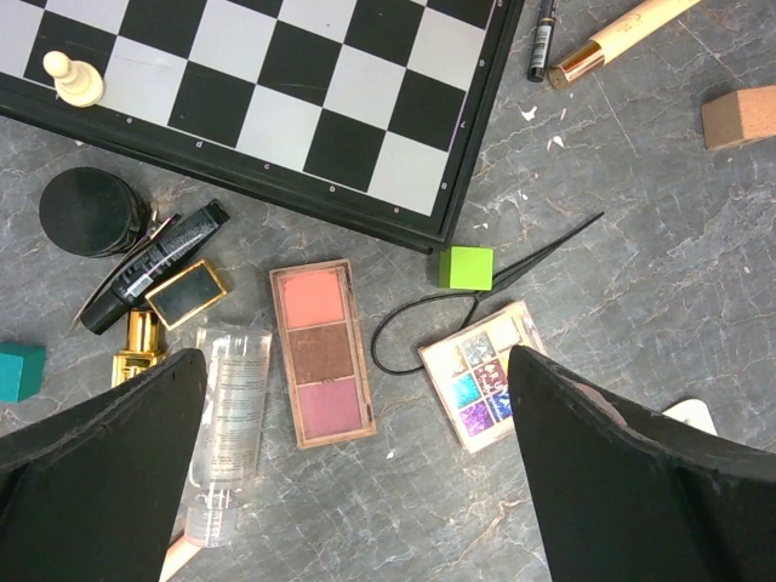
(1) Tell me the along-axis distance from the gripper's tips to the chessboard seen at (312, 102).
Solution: 16.8 cm or so.
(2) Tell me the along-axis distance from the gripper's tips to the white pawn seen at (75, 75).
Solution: 15.1 cm or so.
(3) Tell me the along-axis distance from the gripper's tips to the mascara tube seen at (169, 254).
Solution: 11.5 cm or so.
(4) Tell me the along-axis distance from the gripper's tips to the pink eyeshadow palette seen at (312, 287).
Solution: 11.6 cm or so.
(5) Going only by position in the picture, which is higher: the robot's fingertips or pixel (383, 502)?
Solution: The robot's fingertips are higher in the picture.
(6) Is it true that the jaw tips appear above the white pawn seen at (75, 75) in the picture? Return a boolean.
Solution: False.
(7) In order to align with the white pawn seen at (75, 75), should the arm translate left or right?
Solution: Should be left.
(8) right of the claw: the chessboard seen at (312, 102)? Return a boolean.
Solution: false
